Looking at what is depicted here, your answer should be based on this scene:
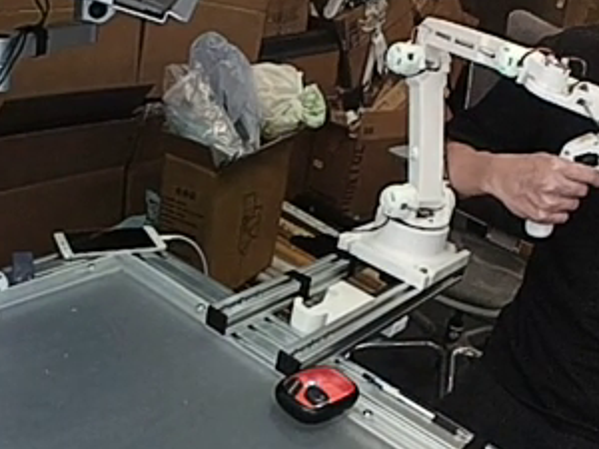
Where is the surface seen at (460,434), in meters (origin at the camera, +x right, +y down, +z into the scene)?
(0.173, 0.217, 0.676)

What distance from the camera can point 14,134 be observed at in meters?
1.953

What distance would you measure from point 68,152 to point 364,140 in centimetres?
132.2

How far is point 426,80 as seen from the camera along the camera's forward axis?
892 mm

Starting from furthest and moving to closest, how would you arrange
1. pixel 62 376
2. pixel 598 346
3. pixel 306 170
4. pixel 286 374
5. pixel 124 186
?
pixel 306 170 > pixel 124 186 > pixel 598 346 > pixel 286 374 > pixel 62 376

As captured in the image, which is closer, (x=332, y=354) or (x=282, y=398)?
(x=282, y=398)

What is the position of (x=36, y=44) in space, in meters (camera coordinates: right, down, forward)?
(-0.288, -0.206, 0.698)

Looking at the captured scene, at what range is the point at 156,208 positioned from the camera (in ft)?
8.250

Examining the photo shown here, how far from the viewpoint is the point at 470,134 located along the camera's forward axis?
967 millimetres

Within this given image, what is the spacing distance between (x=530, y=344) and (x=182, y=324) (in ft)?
1.588

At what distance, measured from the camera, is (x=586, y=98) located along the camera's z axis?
2.289ft

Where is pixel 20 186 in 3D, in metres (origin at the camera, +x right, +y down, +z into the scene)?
(-0.880, -0.130, 2.015)

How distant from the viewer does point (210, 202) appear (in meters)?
2.110

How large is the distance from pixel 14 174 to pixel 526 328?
1.645 metres

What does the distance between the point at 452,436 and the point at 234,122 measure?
4.870 ft

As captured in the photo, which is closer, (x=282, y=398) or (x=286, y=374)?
(x=282, y=398)

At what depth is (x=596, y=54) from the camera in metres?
0.814

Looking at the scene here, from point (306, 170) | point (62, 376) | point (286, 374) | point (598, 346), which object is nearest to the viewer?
point (62, 376)

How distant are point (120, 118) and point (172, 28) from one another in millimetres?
384

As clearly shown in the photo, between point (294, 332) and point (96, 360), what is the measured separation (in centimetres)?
24.0

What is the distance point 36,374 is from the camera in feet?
2.086

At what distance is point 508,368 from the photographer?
36.32 inches

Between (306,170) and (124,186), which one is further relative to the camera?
(306,170)
